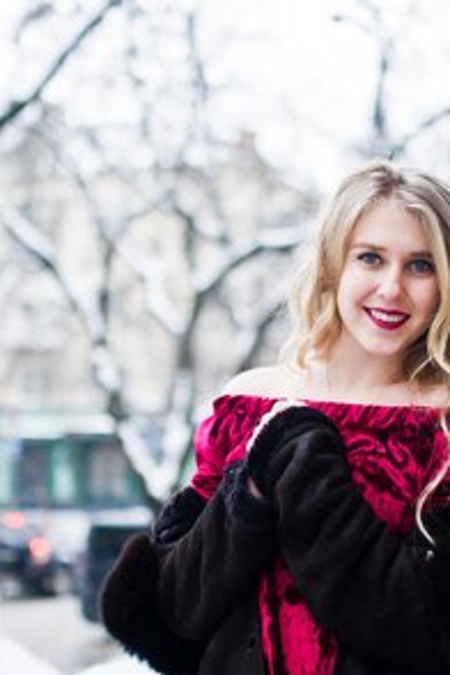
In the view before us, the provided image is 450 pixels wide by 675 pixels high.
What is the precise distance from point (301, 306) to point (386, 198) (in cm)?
25

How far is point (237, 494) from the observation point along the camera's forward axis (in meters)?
1.94

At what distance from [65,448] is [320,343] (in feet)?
136

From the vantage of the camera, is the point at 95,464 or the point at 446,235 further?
the point at 95,464

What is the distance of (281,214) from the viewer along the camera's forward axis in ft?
63.6

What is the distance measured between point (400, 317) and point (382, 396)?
0.14 metres

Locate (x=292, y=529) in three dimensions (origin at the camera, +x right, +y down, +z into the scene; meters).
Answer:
(0.10, 0.29, 1.86)

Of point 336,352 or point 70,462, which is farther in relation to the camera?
point 70,462

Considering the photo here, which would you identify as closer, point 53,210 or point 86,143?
point 86,143

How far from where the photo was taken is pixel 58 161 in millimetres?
14760

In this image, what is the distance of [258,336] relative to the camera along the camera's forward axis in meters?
14.5

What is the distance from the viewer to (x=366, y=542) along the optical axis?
72.0 inches

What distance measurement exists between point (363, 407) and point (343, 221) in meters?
0.32

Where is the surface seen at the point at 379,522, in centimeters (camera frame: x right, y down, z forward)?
(23, 28, 185)

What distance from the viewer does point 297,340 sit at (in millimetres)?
2180

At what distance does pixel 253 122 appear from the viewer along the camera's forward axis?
1414 centimetres

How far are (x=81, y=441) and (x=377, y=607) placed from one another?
4184 cm

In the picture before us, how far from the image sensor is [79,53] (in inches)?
465

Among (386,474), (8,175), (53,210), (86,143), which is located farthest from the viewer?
(8,175)

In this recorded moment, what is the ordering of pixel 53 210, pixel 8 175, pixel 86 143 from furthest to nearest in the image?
pixel 8 175 → pixel 53 210 → pixel 86 143

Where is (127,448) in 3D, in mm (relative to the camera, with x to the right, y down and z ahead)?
(-1096, 1250, 13858)

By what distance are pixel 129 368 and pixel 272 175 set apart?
80.0 ft

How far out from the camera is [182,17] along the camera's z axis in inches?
500
